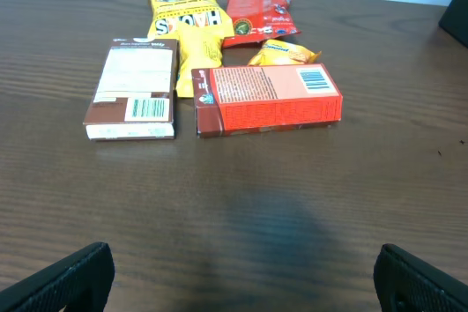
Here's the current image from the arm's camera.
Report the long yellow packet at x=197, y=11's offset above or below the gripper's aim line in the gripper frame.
7.9 centimeters up
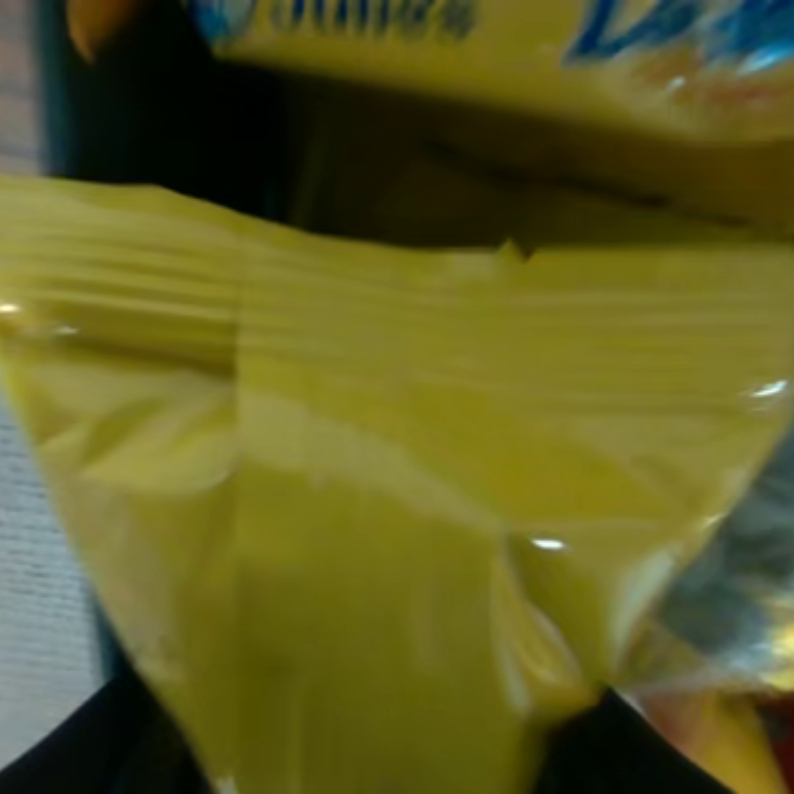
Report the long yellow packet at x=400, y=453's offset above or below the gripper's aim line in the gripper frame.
4.3 centimeters up
